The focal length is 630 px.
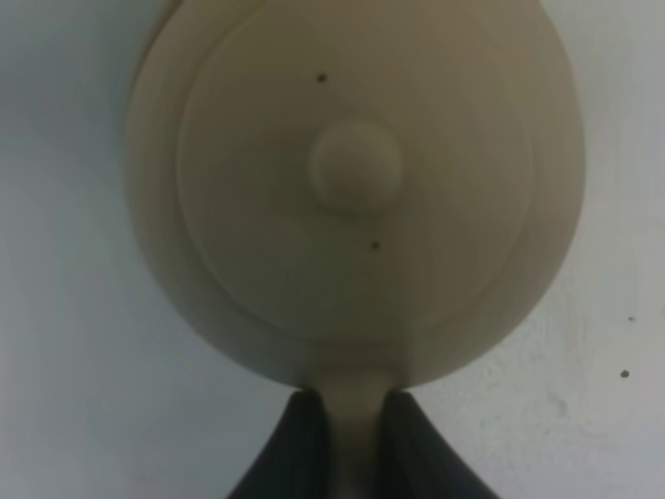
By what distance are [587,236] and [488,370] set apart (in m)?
0.045

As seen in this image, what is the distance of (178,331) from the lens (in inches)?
7.00

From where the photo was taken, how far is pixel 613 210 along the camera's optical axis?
16.5 cm

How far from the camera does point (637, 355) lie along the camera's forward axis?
0.174 m

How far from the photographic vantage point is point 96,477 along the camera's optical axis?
18.9cm

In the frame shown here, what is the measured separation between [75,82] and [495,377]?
13.7 cm

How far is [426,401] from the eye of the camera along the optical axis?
0.179 m

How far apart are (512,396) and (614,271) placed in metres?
0.044

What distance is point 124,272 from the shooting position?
17.5 centimetres

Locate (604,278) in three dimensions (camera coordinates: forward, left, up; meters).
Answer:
(0.169, -0.072, -0.008)

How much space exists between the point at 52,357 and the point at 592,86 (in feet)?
0.533

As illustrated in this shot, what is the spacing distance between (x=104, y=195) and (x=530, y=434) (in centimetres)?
13.5

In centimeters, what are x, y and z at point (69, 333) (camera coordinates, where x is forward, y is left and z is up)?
(18.0, 7.4, -2.4)

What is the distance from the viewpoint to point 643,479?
18.2 centimetres

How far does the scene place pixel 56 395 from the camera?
0.603ft

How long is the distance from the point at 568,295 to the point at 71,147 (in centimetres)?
13.8

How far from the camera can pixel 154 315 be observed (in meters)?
0.177

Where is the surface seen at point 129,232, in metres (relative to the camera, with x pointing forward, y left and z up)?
(0.172, 0.055, 0.004)
